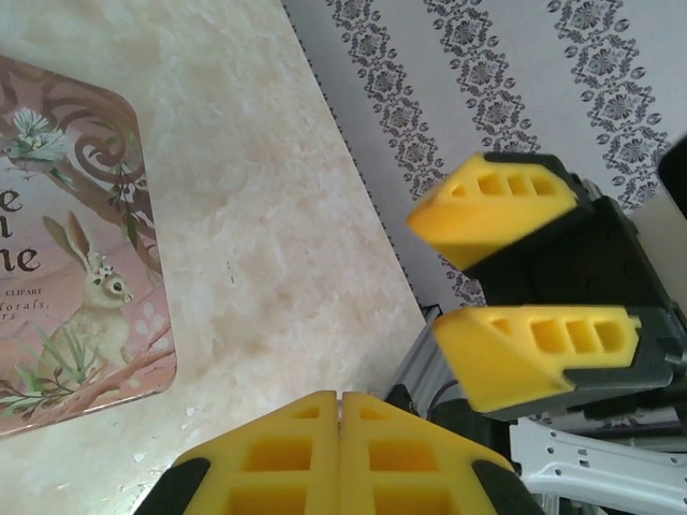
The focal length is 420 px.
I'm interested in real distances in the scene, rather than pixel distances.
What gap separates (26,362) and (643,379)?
0.760 feet

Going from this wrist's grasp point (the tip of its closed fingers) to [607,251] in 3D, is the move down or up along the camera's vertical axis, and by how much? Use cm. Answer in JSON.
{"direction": "up", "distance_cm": 3.8}

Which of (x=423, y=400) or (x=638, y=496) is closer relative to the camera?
(x=638, y=496)

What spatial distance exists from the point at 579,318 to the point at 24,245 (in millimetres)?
227

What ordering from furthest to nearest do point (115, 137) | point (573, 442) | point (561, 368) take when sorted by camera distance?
point (573, 442) > point (115, 137) > point (561, 368)

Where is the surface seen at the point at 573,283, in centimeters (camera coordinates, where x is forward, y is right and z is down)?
(17.4, 9.9, 0.9)

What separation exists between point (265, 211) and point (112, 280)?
0.251 meters

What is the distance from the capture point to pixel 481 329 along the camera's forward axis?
124 mm

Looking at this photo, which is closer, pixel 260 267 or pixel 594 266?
pixel 594 266

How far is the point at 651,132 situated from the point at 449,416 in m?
0.436

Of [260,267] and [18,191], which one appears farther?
[260,267]

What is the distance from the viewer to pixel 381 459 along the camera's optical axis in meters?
0.073

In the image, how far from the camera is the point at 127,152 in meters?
0.244

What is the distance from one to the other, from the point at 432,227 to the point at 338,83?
593 millimetres

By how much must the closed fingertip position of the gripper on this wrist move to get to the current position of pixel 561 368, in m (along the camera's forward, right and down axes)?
(0.028, 0.065, -0.003)

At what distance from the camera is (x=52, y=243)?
0.652ft

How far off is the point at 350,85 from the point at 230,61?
24.8cm

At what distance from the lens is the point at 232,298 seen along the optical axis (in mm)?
385

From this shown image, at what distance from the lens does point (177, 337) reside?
33.1cm

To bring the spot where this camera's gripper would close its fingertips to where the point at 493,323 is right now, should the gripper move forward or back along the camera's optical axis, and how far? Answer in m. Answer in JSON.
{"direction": "forward", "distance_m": 0.032}

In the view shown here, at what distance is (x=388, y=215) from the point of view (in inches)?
28.44

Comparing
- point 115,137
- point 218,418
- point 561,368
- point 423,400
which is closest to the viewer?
point 561,368

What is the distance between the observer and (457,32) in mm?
585

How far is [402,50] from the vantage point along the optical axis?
0.626 m

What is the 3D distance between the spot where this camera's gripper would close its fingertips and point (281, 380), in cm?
32.4

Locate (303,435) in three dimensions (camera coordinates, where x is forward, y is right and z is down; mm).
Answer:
(72, -6, 30)

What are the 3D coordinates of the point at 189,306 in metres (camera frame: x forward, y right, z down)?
(0.347, -0.121, 0.037)
